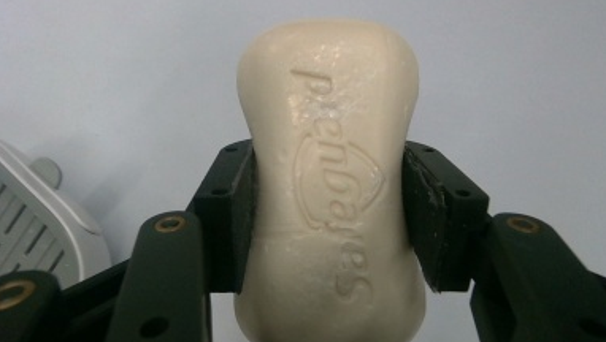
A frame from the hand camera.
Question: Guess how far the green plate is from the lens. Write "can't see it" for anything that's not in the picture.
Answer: can't see it

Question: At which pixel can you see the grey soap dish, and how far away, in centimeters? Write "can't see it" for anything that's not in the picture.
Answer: x=16, y=216, 17.6 cm

